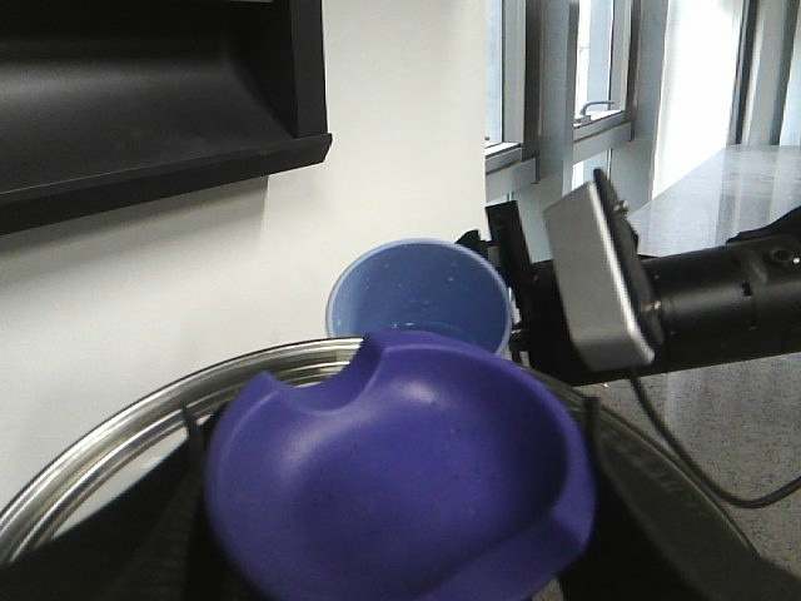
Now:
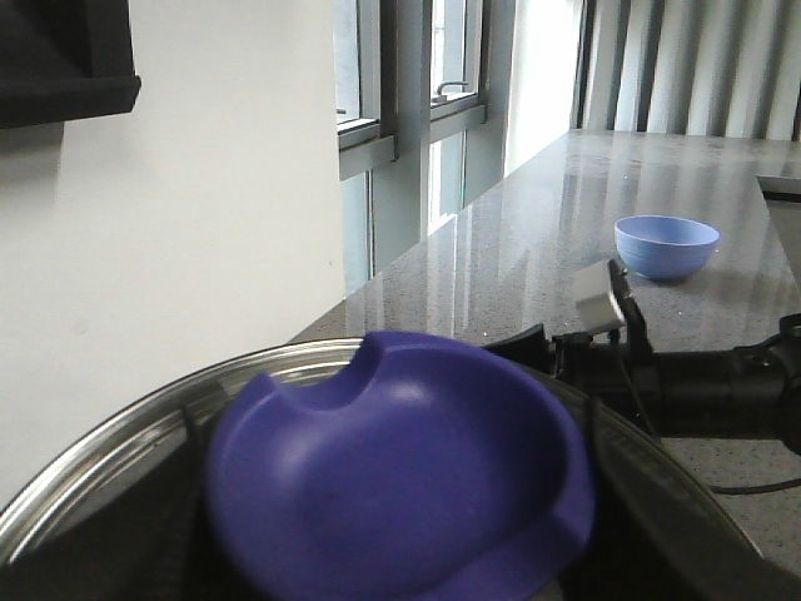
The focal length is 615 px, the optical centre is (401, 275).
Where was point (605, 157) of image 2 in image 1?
[768, 175]
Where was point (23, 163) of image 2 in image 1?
[240, 205]
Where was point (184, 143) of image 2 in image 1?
[357, 182]
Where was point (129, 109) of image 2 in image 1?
[322, 160]
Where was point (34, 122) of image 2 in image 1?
[256, 175]
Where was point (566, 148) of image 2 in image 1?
[723, 166]
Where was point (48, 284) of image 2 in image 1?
[253, 302]
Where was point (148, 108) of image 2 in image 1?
[335, 156]
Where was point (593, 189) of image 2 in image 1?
[753, 211]
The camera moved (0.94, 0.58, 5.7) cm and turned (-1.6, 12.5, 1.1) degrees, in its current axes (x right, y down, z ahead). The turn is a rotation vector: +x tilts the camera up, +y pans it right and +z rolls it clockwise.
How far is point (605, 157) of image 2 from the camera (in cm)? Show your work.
Same point in image 1: (768, 175)
Lens distortion: small
With the camera's turn undone = (768, 175) rotated by (1.6, -12.5, -1.1) degrees = (604, 162)
Disparity in y = 162 − 157 = 5 px, too small to triangulate
Depth ≈ 187.8 cm
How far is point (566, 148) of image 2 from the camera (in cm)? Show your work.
Same point in image 1: (723, 166)
Lens distortion: small
With the camera's turn undone = (723, 166) rotated by (1.6, -12.5, -1.1) degrees = (566, 153)
Disparity in y = 153 − 148 = 5 px, too small to triangulate
Depth ≈ 201.9 cm
